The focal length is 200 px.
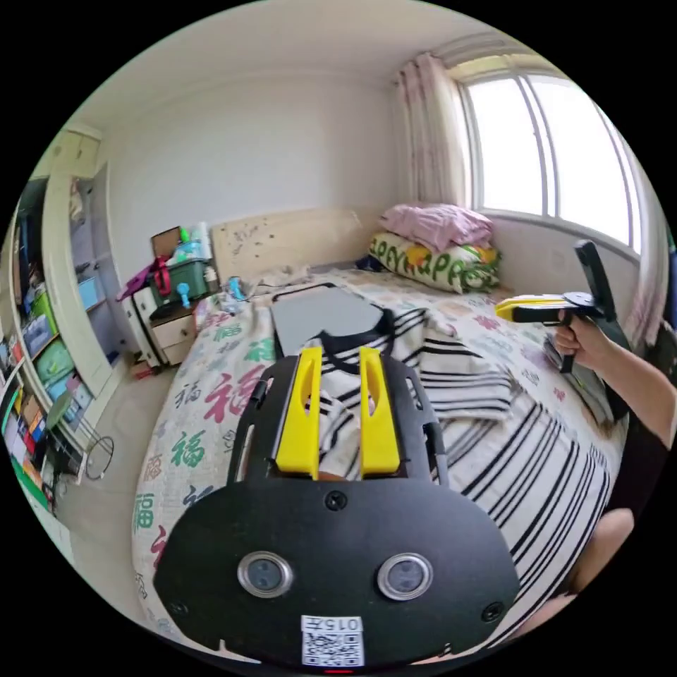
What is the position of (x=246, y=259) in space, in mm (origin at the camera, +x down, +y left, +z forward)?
(-844, 945, 1725)

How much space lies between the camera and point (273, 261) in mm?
1826

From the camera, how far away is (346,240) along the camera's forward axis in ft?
6.578

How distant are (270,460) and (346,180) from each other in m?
2.530

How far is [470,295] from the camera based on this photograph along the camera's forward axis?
1.117 meters

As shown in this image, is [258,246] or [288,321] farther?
[258,246]

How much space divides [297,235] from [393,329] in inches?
65.11

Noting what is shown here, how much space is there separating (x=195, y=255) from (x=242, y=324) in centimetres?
106.5

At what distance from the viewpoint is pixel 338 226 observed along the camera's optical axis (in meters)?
1.923

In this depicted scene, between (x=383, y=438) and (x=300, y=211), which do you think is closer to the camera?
(x=383, y=438)

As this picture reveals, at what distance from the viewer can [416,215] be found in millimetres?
1230

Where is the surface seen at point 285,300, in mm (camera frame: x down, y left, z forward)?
(-287, 356, 1216)

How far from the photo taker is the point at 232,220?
1568mm

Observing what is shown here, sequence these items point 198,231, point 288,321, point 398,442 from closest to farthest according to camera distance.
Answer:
1. point 398,442
2. point 288,321
3. point 198,231

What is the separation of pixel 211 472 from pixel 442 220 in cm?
164.1

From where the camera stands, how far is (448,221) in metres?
1.043

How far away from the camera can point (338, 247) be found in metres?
2.004

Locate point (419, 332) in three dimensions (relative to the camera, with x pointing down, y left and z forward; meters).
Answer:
(-0.046, -0.287, 0.696)

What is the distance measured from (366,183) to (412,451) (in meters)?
2.605

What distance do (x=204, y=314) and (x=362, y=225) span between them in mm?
1849

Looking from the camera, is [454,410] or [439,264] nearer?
[454,410]

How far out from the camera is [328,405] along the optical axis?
0.443 metres

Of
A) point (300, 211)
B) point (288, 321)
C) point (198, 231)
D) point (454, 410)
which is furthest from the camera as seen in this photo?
point (300, 211)
